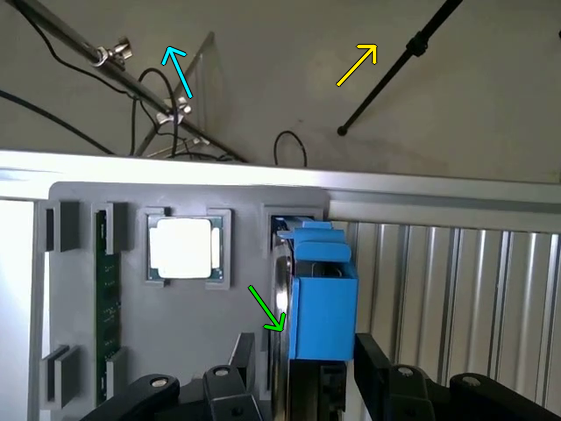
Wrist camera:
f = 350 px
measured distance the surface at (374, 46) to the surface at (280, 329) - 1153 mm
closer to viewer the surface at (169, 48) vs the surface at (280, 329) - The surface at (280, 329)
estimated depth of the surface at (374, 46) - 1072 mm
